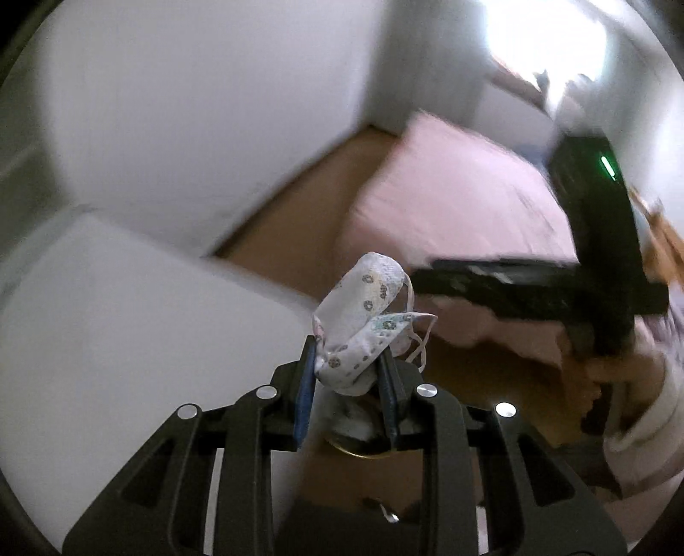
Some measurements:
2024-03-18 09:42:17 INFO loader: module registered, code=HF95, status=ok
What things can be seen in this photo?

A black gripper holding a patterned white cloth item with straps, a white surface, a pink bed cover, a brown floor, a bright window, and a hand holding another black device.

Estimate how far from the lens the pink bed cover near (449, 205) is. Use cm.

75.7cm.

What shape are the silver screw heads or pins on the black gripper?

Round

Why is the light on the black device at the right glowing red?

It isn't red; the light is green.

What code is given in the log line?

HF95

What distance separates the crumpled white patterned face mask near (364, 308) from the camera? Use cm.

11.5cm.

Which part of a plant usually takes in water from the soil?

The roots

